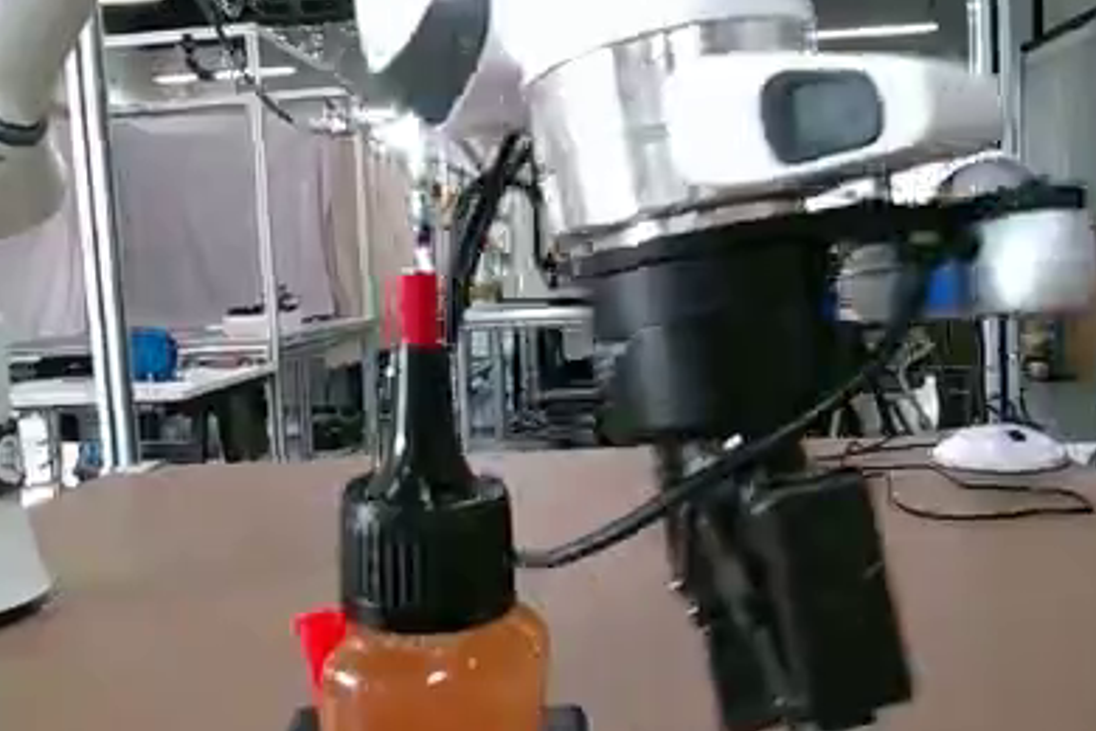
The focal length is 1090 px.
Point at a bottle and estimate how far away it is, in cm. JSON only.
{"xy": [431, 690], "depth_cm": 12.1}
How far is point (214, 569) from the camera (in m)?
0.936
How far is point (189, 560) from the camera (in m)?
0.973
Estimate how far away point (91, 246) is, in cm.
146.0
